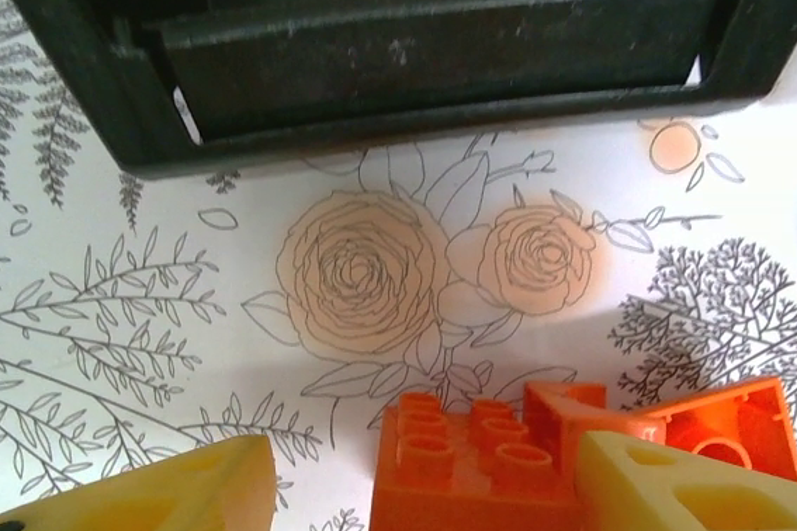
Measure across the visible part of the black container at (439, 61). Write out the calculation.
Actual span ≈ 11.8 cm
Opposite edges: (42, 44), (794, 44)
Span in pixels = 794 − 42 = 752 px
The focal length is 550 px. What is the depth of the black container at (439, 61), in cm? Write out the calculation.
Depth = focal length × actual span ÷ span in pixels = 550 × 11.8 ÷ 752 = 8.6 cm
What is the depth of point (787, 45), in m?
0.091
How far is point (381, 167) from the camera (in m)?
0.129
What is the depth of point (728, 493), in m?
0.070
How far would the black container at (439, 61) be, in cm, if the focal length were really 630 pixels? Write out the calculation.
Depth = focal length × actual span ÷ span in pixels = 630 × 11.8 ÷ 752 = 9.9 cm
